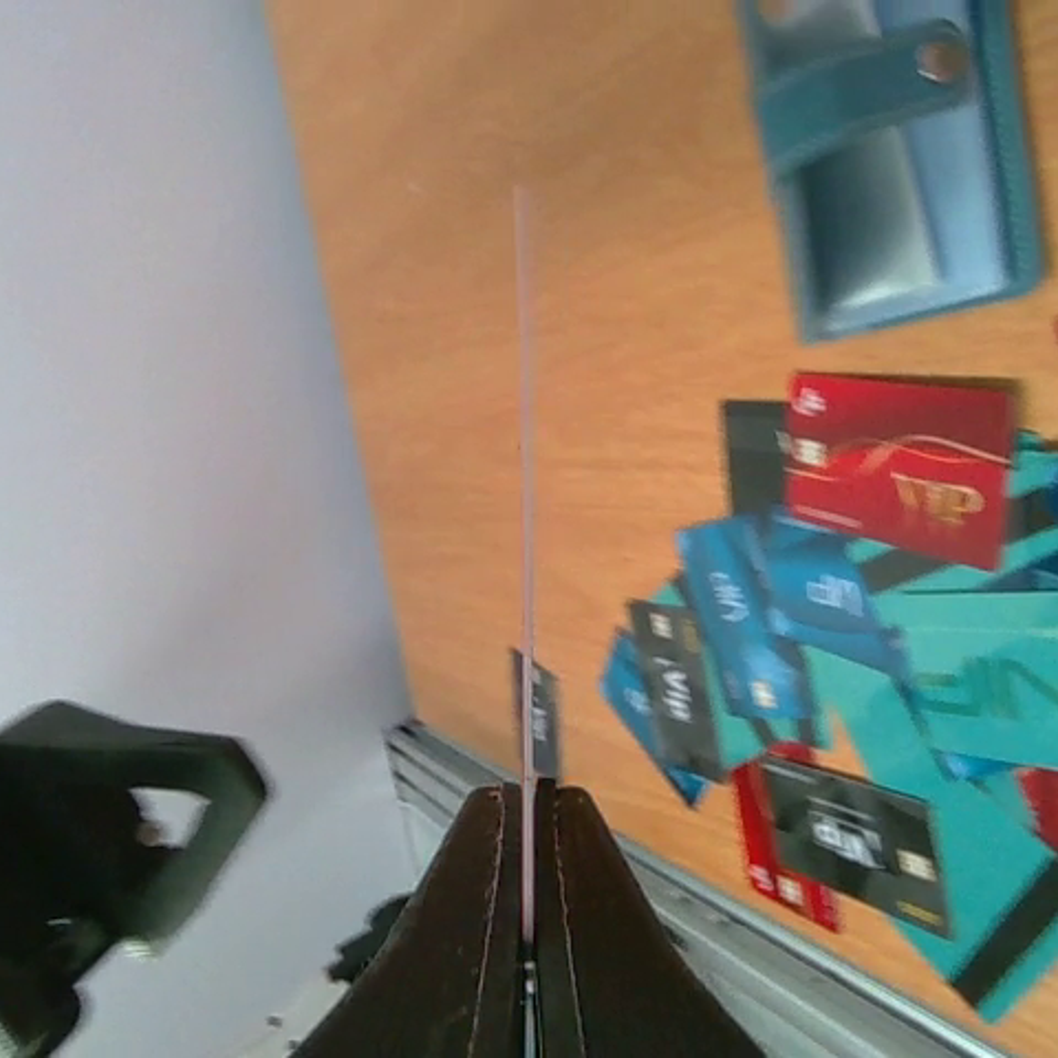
Q: To grasp the red VIP card @ [898, 463], what opening width is needed?
A: Approximately 5.3 centimetres.
Q: For the black card @ [854, 836] and the red VIP card @ [898, 463], whose distance to the camera is larger?
A: The black card.
Q: What's the depth of the card holder @ [878, 254] in this frame?
A: Approximately 26.1 centimetres.
